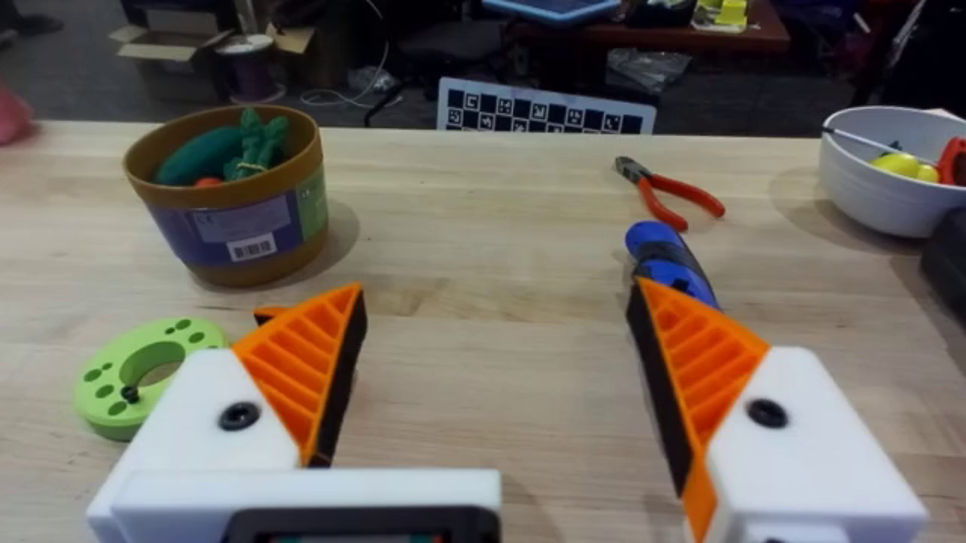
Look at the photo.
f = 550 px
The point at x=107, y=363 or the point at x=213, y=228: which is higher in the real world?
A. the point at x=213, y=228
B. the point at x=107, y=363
A

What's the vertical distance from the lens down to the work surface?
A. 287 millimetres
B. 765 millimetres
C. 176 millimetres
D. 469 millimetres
A

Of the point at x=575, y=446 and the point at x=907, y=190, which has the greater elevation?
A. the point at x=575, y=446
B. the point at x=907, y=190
B

